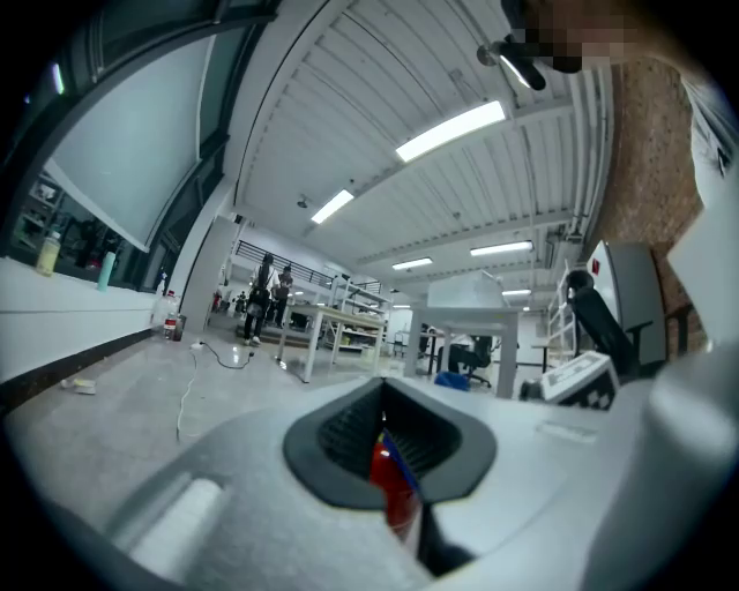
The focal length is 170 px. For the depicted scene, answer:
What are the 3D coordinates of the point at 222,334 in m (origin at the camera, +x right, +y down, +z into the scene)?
(-2.492, 0.665, 2.239)

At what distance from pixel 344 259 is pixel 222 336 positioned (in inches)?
143.80

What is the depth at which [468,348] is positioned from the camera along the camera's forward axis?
91.51 inches

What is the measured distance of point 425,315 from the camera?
2.927 ft

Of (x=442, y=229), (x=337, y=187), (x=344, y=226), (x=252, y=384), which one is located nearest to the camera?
(x=252, y=384)

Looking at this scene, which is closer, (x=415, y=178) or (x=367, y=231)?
(x=415, y=178)

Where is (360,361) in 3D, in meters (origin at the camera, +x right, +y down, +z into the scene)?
(-0.301, 1.291, 3.131)

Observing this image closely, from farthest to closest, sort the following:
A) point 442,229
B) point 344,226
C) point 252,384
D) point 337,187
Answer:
point 344,226, point 442,229, point 337,187, point 252,384

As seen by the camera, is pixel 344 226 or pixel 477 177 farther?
pixel 344 226

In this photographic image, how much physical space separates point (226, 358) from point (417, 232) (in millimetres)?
3562

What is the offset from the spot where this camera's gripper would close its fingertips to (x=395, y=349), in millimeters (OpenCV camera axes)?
(482, 1435, 4371)

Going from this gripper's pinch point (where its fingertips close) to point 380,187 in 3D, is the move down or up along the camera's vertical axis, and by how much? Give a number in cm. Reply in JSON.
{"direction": "up", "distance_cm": 154.5}

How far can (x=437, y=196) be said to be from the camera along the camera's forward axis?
7.876ft

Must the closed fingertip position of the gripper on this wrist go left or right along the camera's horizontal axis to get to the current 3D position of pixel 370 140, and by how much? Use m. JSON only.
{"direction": "left", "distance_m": 0.091}

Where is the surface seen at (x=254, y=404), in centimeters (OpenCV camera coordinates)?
(-70.4, 64.4, 78.4)

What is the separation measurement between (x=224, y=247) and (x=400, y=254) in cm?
341.7

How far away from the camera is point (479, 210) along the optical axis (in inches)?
96.25

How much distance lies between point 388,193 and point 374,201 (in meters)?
0.311

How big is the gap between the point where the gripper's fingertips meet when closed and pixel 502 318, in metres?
0.780

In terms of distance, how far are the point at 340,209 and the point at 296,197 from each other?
874 millimetres

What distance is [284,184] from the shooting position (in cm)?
249.9

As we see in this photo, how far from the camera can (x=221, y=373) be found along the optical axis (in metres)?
0.980

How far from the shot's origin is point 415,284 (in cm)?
490.4

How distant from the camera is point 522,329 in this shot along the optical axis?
4.415m

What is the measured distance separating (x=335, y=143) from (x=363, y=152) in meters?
0.374

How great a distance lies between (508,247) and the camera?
8.530 ft
